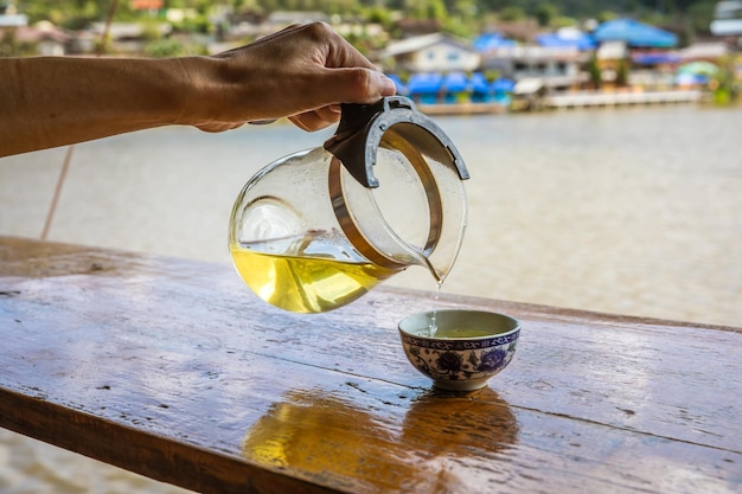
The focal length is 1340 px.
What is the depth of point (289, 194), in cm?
87.1
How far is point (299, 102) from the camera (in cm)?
83.7
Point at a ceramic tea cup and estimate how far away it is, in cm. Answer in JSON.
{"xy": [459, 346], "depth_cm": 80.8}
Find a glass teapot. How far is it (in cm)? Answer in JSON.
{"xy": [352, 210], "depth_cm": 81.6}
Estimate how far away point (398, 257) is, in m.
0.827
